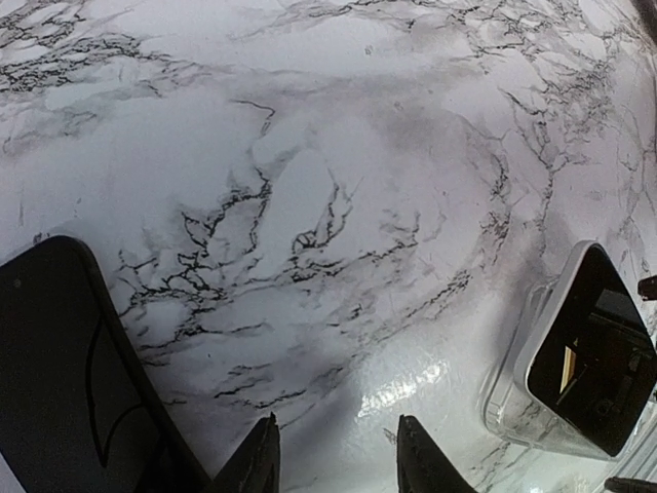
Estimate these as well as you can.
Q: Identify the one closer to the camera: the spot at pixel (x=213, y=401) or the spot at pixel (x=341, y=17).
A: the spot at pixel (x=213, y=401)
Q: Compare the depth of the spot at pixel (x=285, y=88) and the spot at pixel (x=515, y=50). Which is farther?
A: the spot at pixel (x=515, y=50)
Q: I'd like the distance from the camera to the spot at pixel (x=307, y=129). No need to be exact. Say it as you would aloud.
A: twelve centimetres
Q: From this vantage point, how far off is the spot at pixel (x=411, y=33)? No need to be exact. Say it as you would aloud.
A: thirteen centimetres
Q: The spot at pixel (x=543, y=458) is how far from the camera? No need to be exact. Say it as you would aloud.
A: thirteen centimetres
